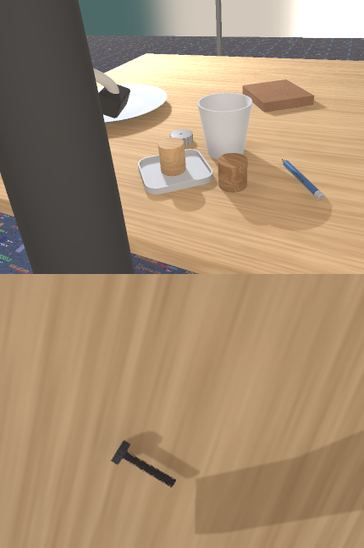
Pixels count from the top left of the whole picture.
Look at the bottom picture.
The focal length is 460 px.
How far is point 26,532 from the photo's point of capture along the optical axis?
15.3 centimetres

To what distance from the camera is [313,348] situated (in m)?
0.13

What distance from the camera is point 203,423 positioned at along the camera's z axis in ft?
0.45

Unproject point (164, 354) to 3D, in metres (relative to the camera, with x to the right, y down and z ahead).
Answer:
(-0.005, -0.015, 0.133)

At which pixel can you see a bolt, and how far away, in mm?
(140, 464), 138 mm

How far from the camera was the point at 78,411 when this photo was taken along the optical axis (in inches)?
5.50

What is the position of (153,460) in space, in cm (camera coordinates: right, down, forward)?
(-0.9, 1.5, 14.2)

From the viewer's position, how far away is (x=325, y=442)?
13.6 centimetres

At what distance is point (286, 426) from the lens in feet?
0.44

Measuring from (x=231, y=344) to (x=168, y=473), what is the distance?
43mm

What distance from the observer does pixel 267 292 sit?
126 mm

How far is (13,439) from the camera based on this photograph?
144 millimetres
